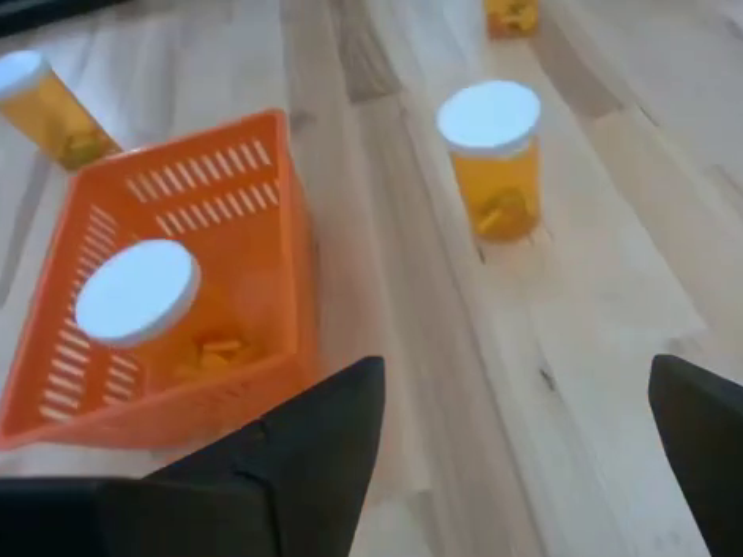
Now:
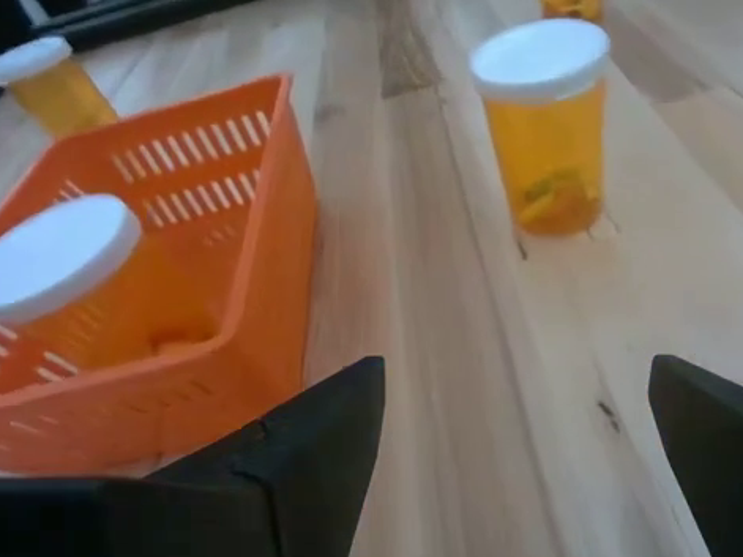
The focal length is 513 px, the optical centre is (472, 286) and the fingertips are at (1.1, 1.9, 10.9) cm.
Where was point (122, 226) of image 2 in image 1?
[189, 268]
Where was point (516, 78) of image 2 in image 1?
[473, 141]
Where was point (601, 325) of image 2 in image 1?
[541, 313]
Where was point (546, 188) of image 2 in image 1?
[496, 204]
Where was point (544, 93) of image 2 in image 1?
[493, 154]
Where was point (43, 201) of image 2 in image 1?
[82, 228]
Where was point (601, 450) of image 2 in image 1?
[544, 407]
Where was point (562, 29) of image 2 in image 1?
[505, 93]
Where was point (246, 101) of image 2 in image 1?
[245, 134]
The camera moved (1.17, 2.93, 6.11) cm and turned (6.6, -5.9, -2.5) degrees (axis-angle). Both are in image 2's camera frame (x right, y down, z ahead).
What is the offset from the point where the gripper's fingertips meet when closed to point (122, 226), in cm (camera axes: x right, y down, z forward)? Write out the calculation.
In image 1: (189, 268)
Lens distortion: small
With the camera's turn undone = (189, 268) rotated by (-6.6, 5.9, 2.5) degrees = (254, 316)
Parallax in x = 254 - 122 = 132 px
Pixels from centre = 254 - 472 = -218 px
Depth = (focal length · move right - pixels from centre · move ahead) / parallax = (513 · 1.17 - (-218) · 6.11) / 132 = (600.21 - (-1331.98)) / 132 = 1932.19 / 132 = 14.6 cm
Right of the camera = (x - centre x) · depth / focal length = (122 - 472) · 14.6 / 513 = -10.0 cm
Down from the camera = (y - centre y) · depth / focal length = (226 - 286) · 14.6 / 513 = -1.7 cm
Offset = (right, down, depth) - fingertips = (-10.0, -1.7, 14.6) - (1.1, 1.9, 10.9) = (-11.1, -3.6, 3.7) cm
If I closed now, would that point be between the fingertips? no
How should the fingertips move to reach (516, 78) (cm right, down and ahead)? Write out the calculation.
In image 1: (473, 141)
Lens distortion: small
With the camera's turn undone = (473, 141) rotated by (-6.6, 5.9, 2.5) degrees = (530, 204)
Parallax in y = 204 - 78 = 126 px
Pixels from centre = 204 - 286 = -82 px
Depth = (focal length · move down - pixels from centre · move ahead) / parallax = (513 · 2.93 - (-82) · 6.11) / 126 = (1503.09 - (-501.02)) / 126 = 2004.11 / 126 = 15.9 cm
Right of the camera = (x - centre x) · depth / focal length = (516 - 472) · 15.9 / 513 = 1.4 cm
Down from the camera = (y - centre y) · depth / focal length = (78 - 286) · 15.9 / 513 = -6.4 cm
Offset = (right, down, depth) - fingertips = (1.4, -6.4, 15.9) - (1.1, 1.9, 10.9) = (0.3, -8.3, 5.0) cm
If I closed now, would that point be between the fingertips? no
